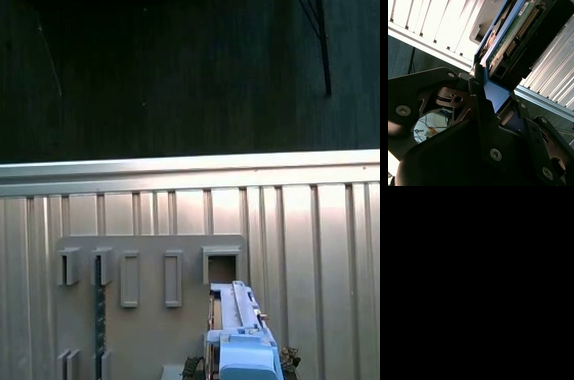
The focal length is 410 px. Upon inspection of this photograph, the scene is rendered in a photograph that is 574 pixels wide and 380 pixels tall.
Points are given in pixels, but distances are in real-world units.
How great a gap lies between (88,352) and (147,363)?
0.209 feet

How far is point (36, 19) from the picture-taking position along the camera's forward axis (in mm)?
1334

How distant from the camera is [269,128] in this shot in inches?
49.47

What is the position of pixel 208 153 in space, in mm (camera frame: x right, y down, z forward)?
(58, -114, 1263)

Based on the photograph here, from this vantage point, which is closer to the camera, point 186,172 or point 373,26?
point 186,172

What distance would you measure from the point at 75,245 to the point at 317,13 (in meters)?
1.068

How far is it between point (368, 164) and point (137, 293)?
0.291 meters

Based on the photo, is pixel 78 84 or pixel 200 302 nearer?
pixel 200 302

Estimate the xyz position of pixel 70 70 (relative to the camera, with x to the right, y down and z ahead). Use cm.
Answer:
(-37.8, -37.5, 131.5)

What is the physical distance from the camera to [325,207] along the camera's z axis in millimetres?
445

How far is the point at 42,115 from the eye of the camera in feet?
4.295

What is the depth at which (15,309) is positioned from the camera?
0.454 m

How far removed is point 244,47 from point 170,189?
96.0 cm

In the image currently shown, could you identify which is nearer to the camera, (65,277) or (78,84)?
(65,277)

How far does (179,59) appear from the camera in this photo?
4.235 ft

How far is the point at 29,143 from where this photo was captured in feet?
4.279

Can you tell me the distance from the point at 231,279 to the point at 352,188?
0.558 ft

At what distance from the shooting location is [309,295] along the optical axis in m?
0.440

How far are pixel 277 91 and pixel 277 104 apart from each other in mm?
39

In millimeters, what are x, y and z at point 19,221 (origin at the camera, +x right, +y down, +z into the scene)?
(-188, 35, 459)

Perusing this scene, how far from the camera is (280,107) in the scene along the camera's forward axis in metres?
1.259
